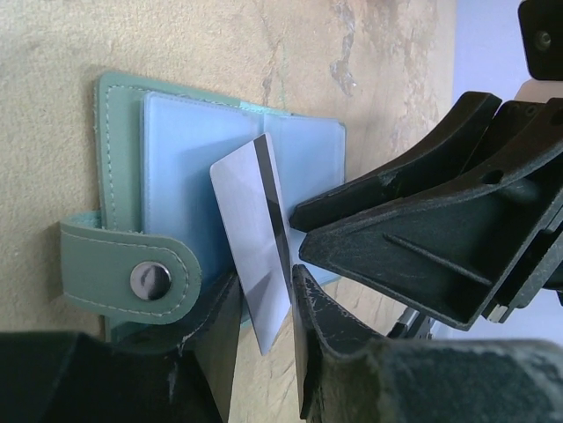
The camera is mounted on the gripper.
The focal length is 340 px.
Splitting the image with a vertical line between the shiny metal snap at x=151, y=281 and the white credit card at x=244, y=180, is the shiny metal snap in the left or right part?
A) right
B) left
B)
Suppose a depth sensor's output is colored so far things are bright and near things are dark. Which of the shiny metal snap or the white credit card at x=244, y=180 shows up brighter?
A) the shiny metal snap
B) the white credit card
B)
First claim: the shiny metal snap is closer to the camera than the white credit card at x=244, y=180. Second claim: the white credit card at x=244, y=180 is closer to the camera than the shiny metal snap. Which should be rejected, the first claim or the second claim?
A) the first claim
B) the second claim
B)
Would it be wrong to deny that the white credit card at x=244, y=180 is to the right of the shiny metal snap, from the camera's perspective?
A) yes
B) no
A)
